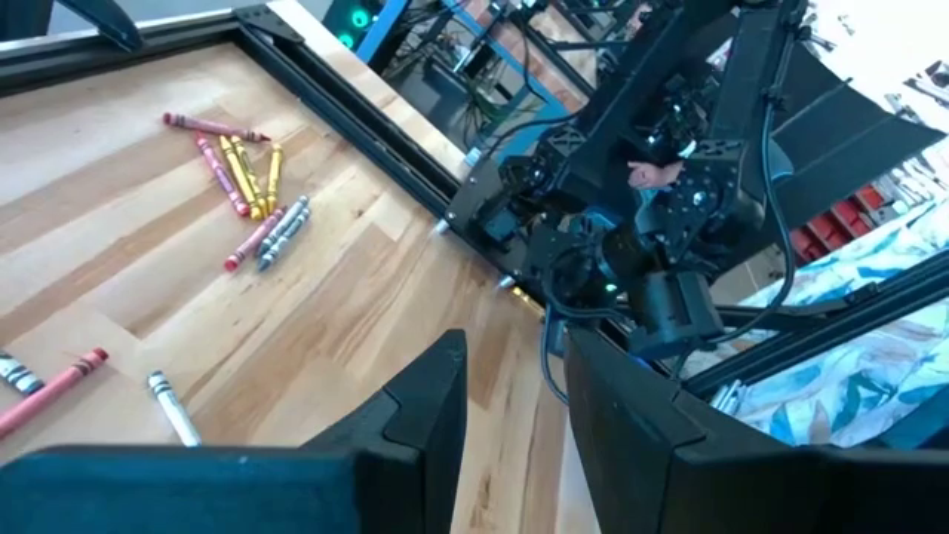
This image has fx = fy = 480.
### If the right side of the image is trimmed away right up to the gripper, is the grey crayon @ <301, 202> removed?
No

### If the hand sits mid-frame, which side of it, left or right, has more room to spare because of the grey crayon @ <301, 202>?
Right

